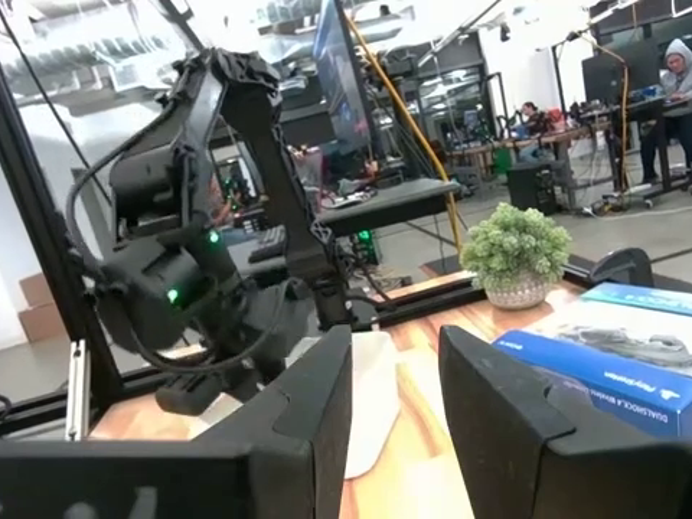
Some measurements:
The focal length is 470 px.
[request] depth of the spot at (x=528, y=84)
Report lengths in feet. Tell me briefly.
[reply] Roughly 15.3 feet.
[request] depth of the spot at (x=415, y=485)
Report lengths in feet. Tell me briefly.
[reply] Roughly 1.2 feet.
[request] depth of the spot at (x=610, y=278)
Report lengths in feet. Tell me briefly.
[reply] Roughly 2.0 feet.
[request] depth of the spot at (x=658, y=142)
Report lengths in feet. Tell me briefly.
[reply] Roughly 11.5 feet.
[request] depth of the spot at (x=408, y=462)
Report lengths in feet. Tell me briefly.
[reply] Roughly 1.3 feet.
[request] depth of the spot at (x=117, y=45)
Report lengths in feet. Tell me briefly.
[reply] Roughly 11.2 feet.
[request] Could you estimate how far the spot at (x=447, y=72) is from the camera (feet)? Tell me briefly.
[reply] Estimated at 15.4 feet.
